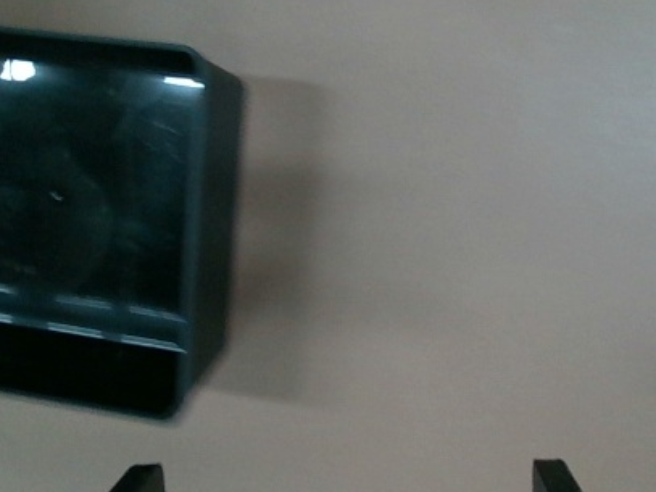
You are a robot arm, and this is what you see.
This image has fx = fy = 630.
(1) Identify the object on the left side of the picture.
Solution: It is a dark, open container that looks like a box or bin, partly cut off by the edge of the picture.
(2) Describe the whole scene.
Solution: A dark, box-like container with a shiny interior sits on the left and casts a soft shadow on a plain, pale surface. The dark tips of a gripper show at the bottom edge, and the rest of the surface is empty.
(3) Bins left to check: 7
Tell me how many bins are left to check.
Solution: There are 7 bins left to check.
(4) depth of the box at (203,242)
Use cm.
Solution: Close to 41.2 centimeters.
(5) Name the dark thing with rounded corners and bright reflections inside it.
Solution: A box-like container
